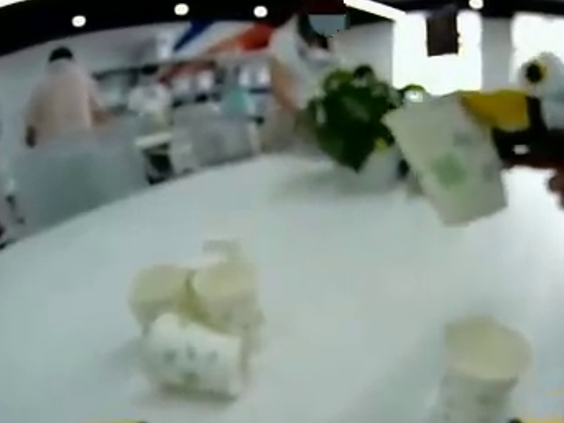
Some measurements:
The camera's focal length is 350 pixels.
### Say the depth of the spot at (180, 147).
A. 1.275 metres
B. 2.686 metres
B

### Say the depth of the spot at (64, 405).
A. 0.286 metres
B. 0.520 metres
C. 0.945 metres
A

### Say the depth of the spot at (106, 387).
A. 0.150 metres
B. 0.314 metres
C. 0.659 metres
B

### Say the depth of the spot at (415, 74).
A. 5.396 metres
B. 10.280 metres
A

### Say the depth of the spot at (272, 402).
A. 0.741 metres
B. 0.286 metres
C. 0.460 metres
B

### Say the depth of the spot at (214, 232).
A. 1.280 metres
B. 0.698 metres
B

